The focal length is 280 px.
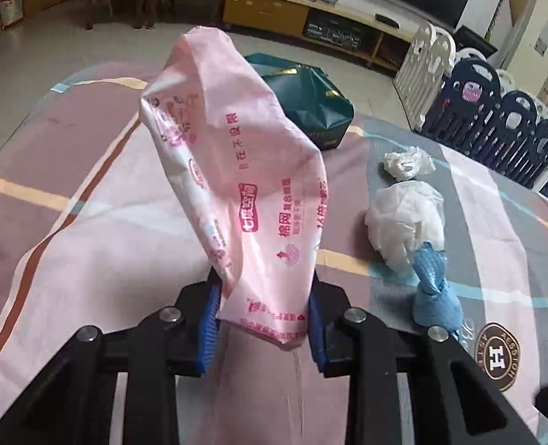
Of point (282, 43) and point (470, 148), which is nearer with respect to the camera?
point (470, 148)

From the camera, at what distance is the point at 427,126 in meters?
1.333

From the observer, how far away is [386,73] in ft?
6.329

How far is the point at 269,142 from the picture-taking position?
99 millimetres

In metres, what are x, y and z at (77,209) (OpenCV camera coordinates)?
(-0.161, -0.006, 0.187)

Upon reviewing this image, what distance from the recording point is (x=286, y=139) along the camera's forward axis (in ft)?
0.324

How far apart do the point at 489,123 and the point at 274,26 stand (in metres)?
1.616

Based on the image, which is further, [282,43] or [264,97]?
[282,43]

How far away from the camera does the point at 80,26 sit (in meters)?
1.604

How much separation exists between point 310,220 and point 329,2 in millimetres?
2315

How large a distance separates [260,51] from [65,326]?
1.942 meters

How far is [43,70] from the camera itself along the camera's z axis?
113.3 cm

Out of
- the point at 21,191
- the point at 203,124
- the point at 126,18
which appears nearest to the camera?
the point at 203,124

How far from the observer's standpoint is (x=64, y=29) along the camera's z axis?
1561 mm

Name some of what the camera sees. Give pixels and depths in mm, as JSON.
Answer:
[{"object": "smaller white wad", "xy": [407, 163], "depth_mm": 279}, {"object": "dark green tissue pack", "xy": [309, 102], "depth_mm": 248}, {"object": "blue crumpled bag", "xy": [436, 292], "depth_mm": 178}, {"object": "pink plastic wrapper", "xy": [246, 183], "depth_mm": 102}, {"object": "white plastic wad", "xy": [404, 220], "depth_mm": 191}]

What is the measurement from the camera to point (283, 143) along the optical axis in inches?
3.91

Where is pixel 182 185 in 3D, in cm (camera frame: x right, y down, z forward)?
(-3.0, -1.2, 8.7)

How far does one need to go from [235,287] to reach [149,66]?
1.281 feet
